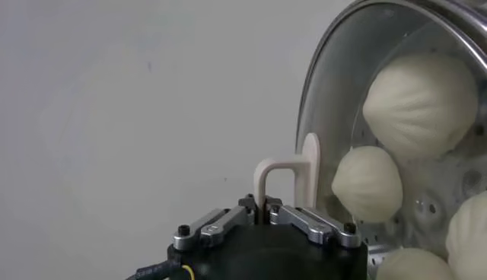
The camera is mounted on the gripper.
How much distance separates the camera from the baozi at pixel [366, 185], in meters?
0.235

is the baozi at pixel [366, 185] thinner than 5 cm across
No.

